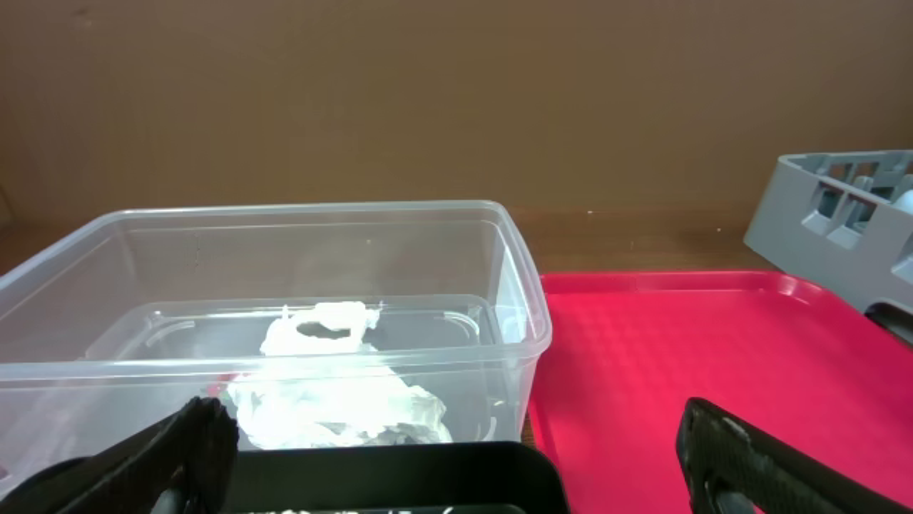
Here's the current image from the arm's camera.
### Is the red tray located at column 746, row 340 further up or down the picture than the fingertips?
up

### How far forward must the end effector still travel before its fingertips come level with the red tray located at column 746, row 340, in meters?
~0.241 m

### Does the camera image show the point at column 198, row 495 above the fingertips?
no

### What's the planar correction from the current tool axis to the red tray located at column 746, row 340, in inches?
right 9.4 in and down 6.1 in

